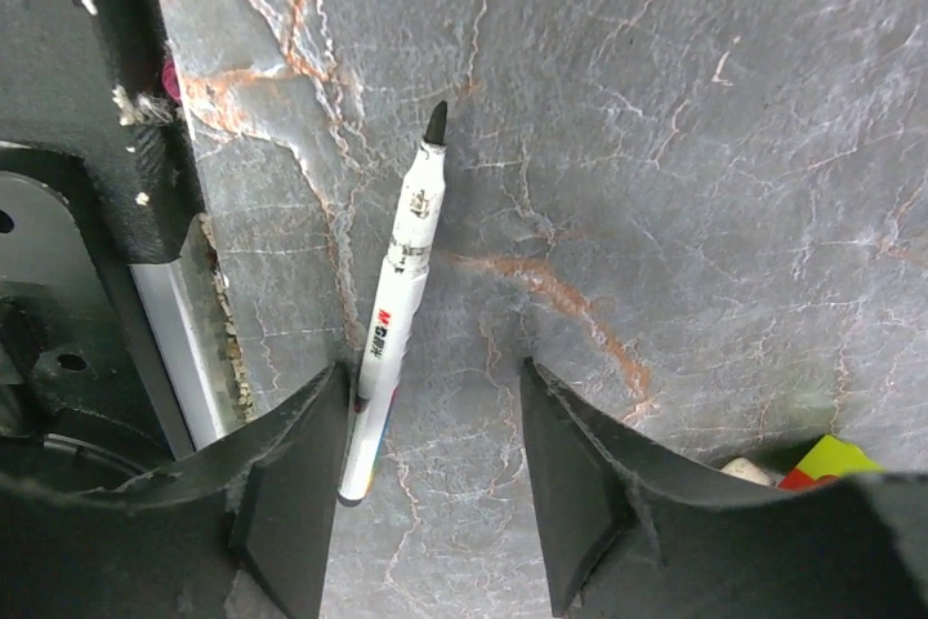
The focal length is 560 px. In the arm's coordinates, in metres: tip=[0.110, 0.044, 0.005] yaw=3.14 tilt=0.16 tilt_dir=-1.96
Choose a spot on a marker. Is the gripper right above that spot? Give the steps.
Marker: pixel (404, 274)
Where the gripper would land: (434, 366)
Error right in the picture: about -0.006 m
Error up in the picture: about 0.038 m
Picture right, in the arm's axes = (cos(yaw), sin(yaw)) = (cos(3.14), sin(3.14)) = (-1.000, 0.002)
Picture up, in the arm's axes = (-sin(yaw), cos(yaw)) = (-0.002, -1.000)
Move = error right * picture right + error up * picture up = -0.006 * (-1.000, 0.002) + 0.038 * (-0.002, -1.000) = (0.006, -0.038) m
Goal = tip + move = (0.110, 0.044) + (0.006, -0.038) = (0.116, 0.006) m
Length of the move = sqrt(0.006^2 + (-0.038)^2) = 0.038 m
Lined up (within 0.02 m)? 0.038 >= 0.02, so no
